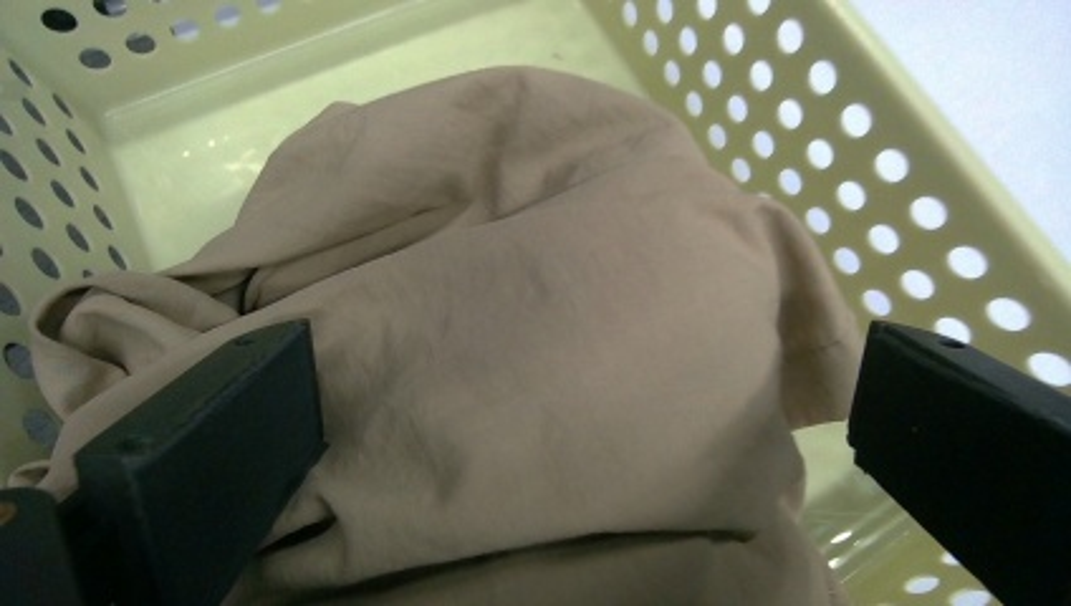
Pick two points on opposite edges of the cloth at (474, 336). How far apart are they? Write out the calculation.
Real size ≈ 15.7 cm
Edge pixels: (34, 334), (855, 338)
Apparent size = √((855 − 34)² + (338 − 334)²) = 821 px
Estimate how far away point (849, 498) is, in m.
0.183
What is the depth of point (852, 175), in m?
0.153
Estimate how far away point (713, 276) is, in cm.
9.0
